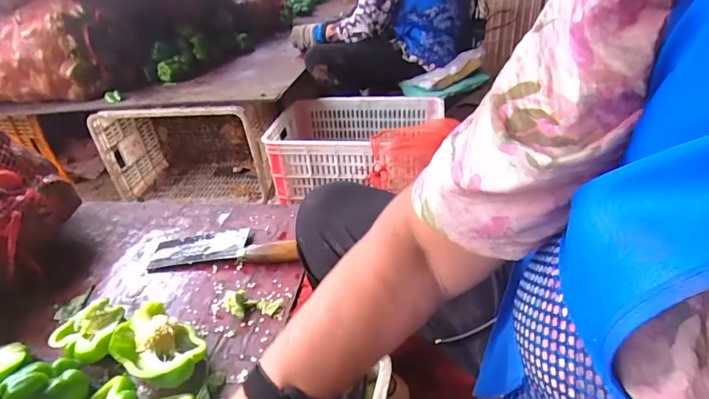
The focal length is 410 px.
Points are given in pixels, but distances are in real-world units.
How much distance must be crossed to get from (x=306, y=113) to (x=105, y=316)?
1022 millimetres

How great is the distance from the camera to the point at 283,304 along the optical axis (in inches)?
21.63

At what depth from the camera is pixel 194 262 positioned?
2.093 feet

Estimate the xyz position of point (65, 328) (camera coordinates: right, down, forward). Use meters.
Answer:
(-0.350, 0.156, 0.500)

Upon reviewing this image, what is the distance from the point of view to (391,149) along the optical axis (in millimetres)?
1094

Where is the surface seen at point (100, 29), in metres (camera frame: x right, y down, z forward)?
(-0.817, -0.544, 1.325)

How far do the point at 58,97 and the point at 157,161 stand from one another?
1.225 feet

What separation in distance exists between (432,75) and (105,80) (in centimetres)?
110.5

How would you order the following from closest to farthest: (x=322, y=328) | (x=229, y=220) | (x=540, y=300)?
(x=540, y=300)
(x=322, y=328)
(x=229, y=220)

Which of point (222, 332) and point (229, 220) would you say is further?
point (229, 220)

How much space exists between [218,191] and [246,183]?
0.102 m

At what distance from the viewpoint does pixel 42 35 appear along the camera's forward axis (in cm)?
122.2

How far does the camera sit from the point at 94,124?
4.234 feet

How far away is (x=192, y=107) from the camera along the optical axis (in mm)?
1226

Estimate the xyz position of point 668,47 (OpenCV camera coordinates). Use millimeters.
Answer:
(132, -64, 174)

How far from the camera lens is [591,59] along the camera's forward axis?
189 millimetres

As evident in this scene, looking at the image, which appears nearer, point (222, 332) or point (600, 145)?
point (600, 145)

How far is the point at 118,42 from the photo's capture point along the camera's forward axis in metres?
1.368

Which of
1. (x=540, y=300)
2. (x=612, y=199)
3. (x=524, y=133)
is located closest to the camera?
(x=612, y=199)

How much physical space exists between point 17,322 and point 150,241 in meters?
0.201

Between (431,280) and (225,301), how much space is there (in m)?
0.327

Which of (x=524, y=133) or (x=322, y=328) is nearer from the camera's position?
(x=524, y=133)

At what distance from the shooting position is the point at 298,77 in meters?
1.456
